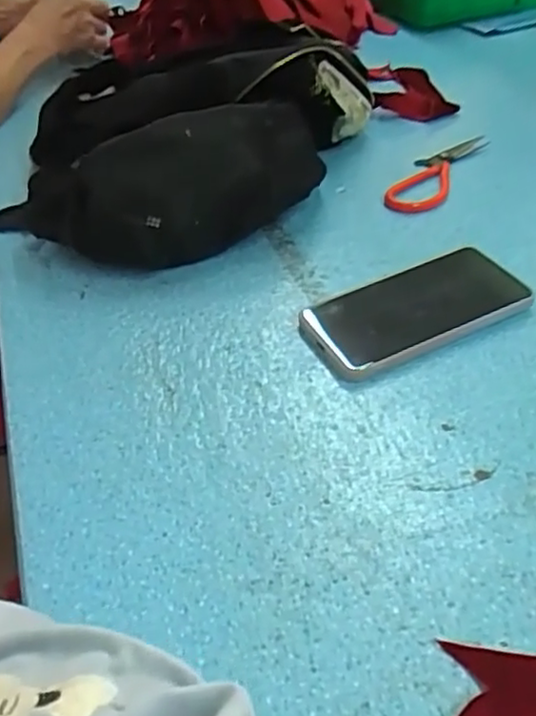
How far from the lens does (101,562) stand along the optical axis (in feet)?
1.21

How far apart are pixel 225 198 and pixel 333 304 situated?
0.407 ft

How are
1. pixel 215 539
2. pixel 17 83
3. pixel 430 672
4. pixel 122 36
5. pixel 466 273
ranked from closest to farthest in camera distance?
pixel 430 672 → pixel 215 539 → pixel 466 273 → pixel 17 83 → pixel 122 36

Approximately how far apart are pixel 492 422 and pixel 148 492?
0.22 meters

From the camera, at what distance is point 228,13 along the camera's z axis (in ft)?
2.54

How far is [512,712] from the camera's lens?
0.30 m

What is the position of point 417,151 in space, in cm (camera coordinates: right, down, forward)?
(15.2, -21.1, 67.5)

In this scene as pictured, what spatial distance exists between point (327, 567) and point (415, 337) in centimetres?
18.0

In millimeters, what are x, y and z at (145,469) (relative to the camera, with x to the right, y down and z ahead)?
(-76, 69, 412)

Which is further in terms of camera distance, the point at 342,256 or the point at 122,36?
the point at 122,36

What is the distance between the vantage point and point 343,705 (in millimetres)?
314

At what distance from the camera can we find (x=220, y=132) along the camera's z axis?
56.2 centimetres

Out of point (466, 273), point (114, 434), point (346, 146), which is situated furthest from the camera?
point (346, 146)

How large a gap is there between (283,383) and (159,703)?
0.25m

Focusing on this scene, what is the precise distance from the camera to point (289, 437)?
42.6cm

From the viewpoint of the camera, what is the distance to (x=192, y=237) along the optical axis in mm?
541

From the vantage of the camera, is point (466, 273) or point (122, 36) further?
point (122, 36)

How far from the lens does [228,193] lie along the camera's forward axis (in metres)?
0.53

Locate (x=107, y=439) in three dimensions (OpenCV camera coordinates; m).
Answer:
(-0.104, 0.053, 0.428)

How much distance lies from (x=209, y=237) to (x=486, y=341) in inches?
9.16

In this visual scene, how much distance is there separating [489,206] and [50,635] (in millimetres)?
496

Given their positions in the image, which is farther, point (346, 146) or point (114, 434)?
point (346, 146)

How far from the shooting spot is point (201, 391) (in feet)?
1.50
